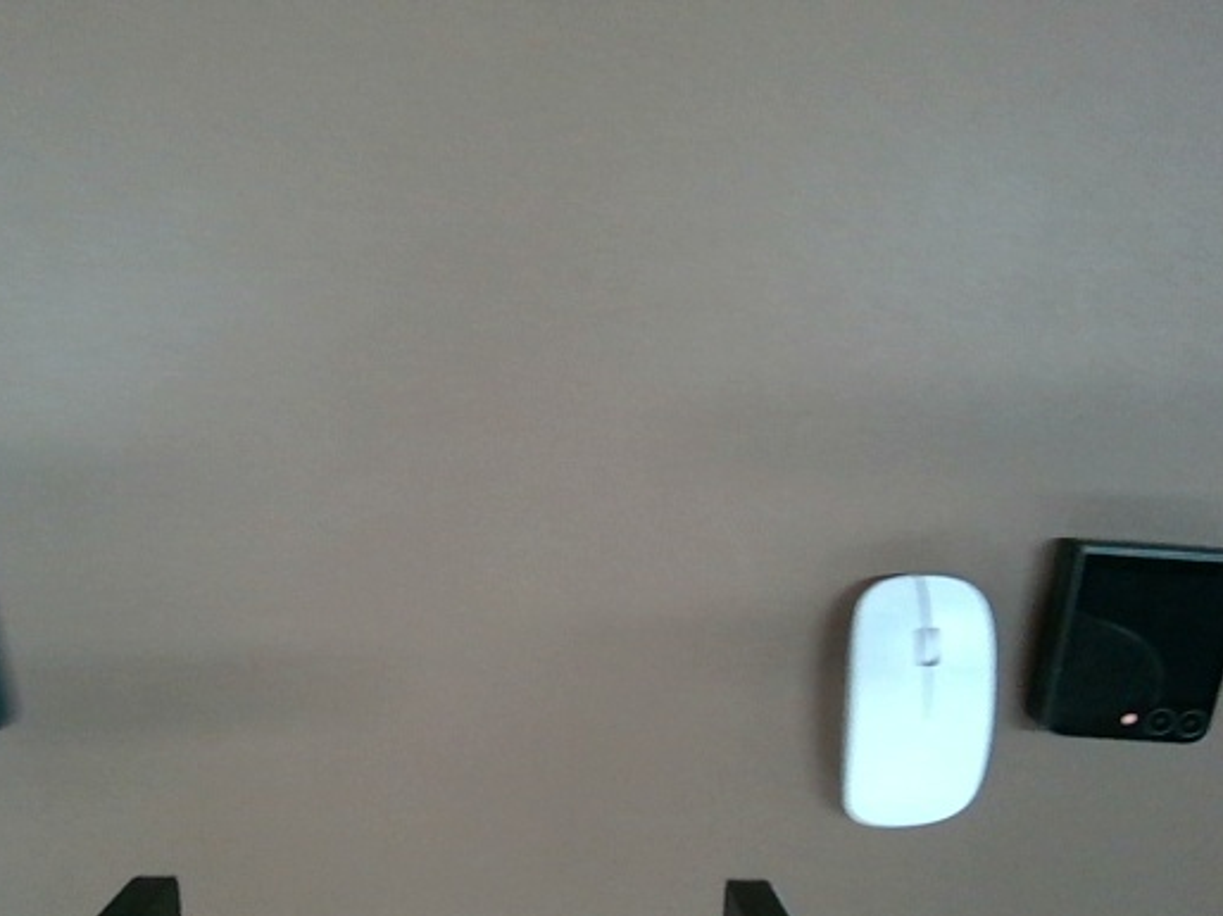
- With sorted(objs, key=lambda o: o.x), would the phone appear before or after a detection at the image's centre column?
- After
- When the wrist drifts left in the image from above the mouse, is it going toward or away from the phone?
- Away from
